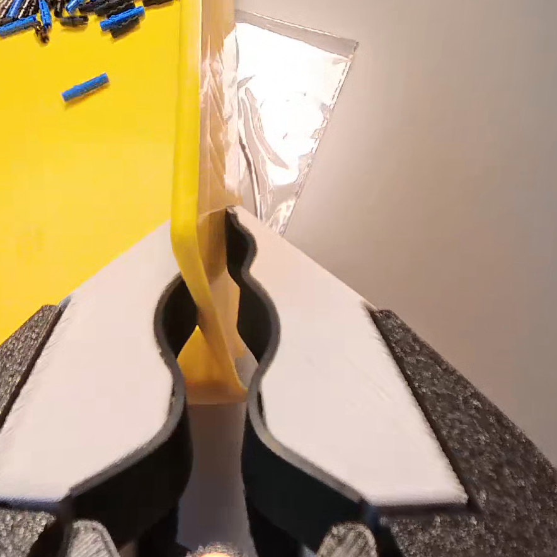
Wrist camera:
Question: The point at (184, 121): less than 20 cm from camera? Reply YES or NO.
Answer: YES.

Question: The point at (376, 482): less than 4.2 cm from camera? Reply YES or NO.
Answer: NO.

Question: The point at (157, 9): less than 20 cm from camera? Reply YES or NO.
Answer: NO.

